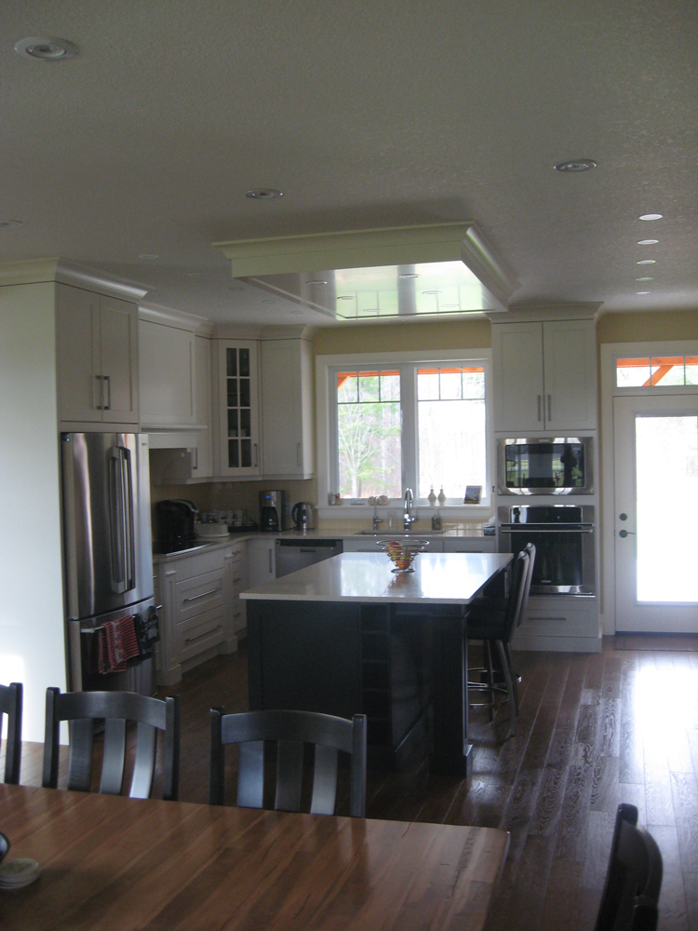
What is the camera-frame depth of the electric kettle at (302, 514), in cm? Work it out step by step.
Edge pixels: (303, 501), (303, 531)
Real span across the line of sight ≈ 25.8 cm
Span in pixels = 531 - 501 = 30 px
Focal length ≈ 850 px
Distance from the camera = focal length × real span / span in pixels = 850 × 25.8 / 30 = 731.0 cm
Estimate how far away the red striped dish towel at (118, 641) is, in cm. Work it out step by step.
Edge pixels: (120, 617), (120, 671)
Real span across the line of sight ≈ 29.9 cm
Span in pixels = 671 - 617 = 54 px
Distance from the camera = focal length × real span / span in pixels = 850 × 29.9 / 54 = 470.6 cm
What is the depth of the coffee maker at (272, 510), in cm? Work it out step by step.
Edge pixels: (272, 490), (273, 531)
Real span across the line of sight ≈ 35.8 cm
Span in pixels = √((273 - 272)² + (531 - 490)²) = 41 px
Distance from the camera = focal length × real span / span in pixels = 850 × 35.8 / 41 = 742.2 cm
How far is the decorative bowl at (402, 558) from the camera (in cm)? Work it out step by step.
Edge pixels: (377, 544), (428, 543)
Real span across the line of sight ≈ 28.0 cm
Span in pixels = √((428 - 377)² + (544 - 543)²) = 51 px
Distance from the camera = focal length × real span / span in pixels = 850 × 28.0 / 51 = 466.7 cm
